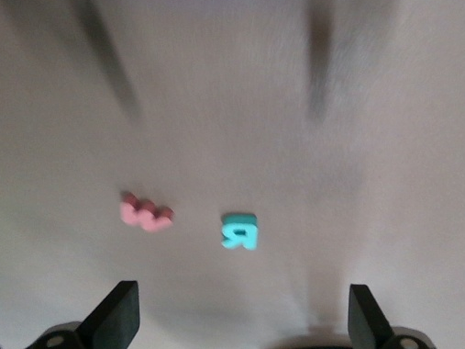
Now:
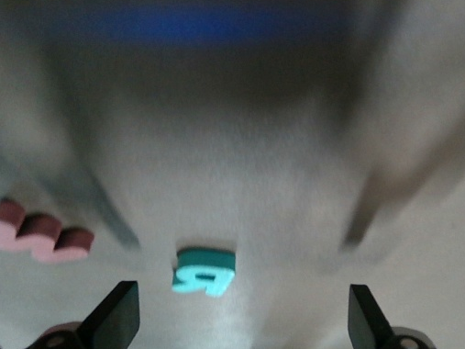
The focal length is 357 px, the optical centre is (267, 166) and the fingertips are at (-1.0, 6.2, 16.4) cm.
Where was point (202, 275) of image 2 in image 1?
[237, 231]
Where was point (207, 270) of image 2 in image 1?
[239, 226]
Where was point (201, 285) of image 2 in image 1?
[239, 239]
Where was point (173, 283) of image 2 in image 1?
[222, 240]
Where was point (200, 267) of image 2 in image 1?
[234, 225]
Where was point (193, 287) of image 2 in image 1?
[235, 242]
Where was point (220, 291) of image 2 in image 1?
[253, 244]
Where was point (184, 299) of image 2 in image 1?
[233, 255]
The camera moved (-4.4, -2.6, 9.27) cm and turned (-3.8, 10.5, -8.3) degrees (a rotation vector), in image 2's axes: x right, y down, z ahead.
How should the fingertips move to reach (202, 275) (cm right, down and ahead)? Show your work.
Same point in image 1: (237, 231)
Lens distortion: small
With the camera's turn undone = (237, 231) rotated by (3.8, -10.5, 8.3) degrees = (162, 199)
Disparity in y = 199 − 275 = -76 px
Pixels from centre = 199 − 166 = 33 px
Depth = (focal length × move down − pixels from centre × move ahead) ÷ disparity = (357 × (-2.6) − 33 × 9.27) ÷ (-76) = (-928.2 − 305.91) ÷ (-76) = -1234.11 ÷ (-76) = 16.2 cm
Right of the camera = (x − centre x) × depth ÷ focal length = (202 − 267) × 16.2 ÷ 357 = -2.9 cm
Down from the camera = (y − centre y) × depth ÷ focal length = (275 − 166) × 16.2 ÷ 357 = 4.9 cm
From the fingertips = (right, down, depth) − fingertips = (-2.9, 4.9, 16.2) − (-1.0, 6.2, 16.4) = (-1.9, -1.3, -0.2) cm
If I closed now, would that point be between the fingertips? maybe
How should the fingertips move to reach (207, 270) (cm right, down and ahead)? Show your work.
Same point in image 1: (239, 226)
Lens distortion: small
With the camera's turn undone = (239, 226) rotated by (3.8, -10.5, 8.3) degrees = (165, 194)
Disparity in y = 194 − 270 = -76 px
Pixels from centre = 194 − 166 = 28 px
Depth = (focal length × move down − pixels from centre × move ahead) ÷ disparity = (357 × (-2.6) − 28 × 9.27) ÷ (-76) = (-928.2 − 259.56) ÷ (-76) = -1187.76 ÷ (-76) = 15.6 cm
Right of the camera = (x − centre x) × depth ÷ focal length = (207 − 267) × 15.6 ÷ 357 = -2.6 cm
Down from the camera = (y − centre y) × depth ÷ focal length = (270 − 166) × 15.6 ÷ 357 = 4.5 cm
From the fingertips = (right, down, depth) − fingertips = (-2.6, 4.5, 15.6) − (-1.0, 6.2, 16.4) = (-1.6, -1.7, -0.8) cm
If I closed now, would that point be between the fingertips? maybe
